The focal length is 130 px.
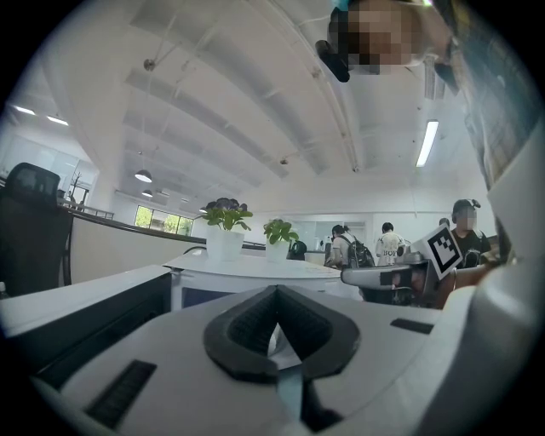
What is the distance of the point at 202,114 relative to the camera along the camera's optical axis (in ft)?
7.63

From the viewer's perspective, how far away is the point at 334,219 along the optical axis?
3.92 metres

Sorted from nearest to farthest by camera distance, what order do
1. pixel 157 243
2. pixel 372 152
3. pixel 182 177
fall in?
pixel 157 243 → pixel 372 152 → pixel 182 177

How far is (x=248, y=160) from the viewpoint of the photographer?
12.598ft

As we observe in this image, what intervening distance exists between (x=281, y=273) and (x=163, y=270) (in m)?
0.20

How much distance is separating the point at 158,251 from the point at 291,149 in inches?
139.80

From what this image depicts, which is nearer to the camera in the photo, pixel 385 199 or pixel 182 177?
pixel 385 199

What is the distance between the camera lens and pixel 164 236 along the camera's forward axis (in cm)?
64.4

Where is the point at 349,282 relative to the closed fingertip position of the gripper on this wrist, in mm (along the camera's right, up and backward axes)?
(105, -42, -55)

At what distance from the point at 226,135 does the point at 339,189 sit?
11.518 feet

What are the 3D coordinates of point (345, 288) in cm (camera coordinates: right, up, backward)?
(17.1, -16.7, -26.4)

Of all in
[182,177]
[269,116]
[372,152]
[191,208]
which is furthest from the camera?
[191,208]

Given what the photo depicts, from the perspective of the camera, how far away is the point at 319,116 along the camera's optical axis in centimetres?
208.7

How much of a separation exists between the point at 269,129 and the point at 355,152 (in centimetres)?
212.9

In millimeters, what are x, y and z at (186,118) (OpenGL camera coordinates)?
(-2120, 2443, -2297)

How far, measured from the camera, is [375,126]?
6.097ft

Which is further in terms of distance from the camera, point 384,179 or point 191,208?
point 191,208

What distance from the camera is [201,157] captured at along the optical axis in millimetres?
3550

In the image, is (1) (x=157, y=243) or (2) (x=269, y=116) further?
(2) (x=269, y=116)

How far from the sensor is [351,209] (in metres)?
3.32

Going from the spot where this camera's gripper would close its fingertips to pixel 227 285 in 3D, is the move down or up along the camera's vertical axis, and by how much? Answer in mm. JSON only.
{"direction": "down", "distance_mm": 51}

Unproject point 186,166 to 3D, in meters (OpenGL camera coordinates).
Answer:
(-3.009, 1.814, -3.767)

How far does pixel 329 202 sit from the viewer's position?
367.9 cm

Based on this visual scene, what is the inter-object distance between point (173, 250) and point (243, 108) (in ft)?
9.76

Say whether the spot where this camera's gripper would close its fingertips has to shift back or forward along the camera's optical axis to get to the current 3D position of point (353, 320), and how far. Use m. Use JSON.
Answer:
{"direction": "back", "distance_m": 0.064}

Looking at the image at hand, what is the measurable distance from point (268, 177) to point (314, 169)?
1.71 m

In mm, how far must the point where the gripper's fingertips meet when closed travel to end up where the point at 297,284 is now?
140
